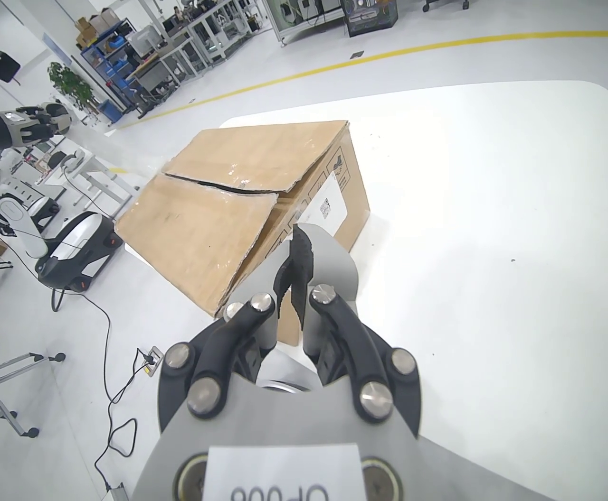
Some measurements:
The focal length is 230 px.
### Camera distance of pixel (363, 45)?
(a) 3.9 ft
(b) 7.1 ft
(b) 7.1 ft

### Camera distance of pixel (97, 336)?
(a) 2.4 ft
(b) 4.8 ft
(b) 4.8 ft

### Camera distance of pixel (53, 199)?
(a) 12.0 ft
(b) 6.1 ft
(a) 12.0 ft

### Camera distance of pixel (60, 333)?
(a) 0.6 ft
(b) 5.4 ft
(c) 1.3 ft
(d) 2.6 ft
(b) 5.4 ft

